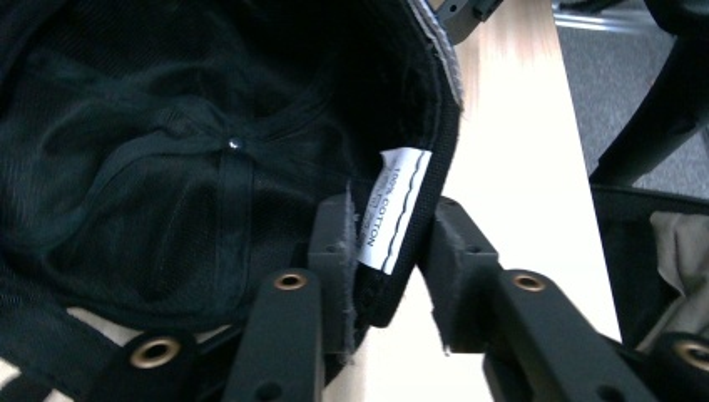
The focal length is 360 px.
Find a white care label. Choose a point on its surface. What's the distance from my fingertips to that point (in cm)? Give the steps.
Where the fingertips would meet: pixel (385, 225), depth ≈ 11.4 cm
White care label: pixel (398, 205), depth ≈ 9.4 cm
Forward = object depth − fingertip depth = 9.4 − 11.4 = -2.0 cm
Right of the fingertips ≈ 0.2 cm
Down from the fingertips ≈ -0.6 cm
Straight-line distance = √(forward² + right² + down²) = √((-2.0)² + 0.2² + (-0.6)²) = 2.1 cm
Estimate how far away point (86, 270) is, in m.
0.143
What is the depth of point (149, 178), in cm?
15.7
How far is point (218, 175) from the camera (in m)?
0.163
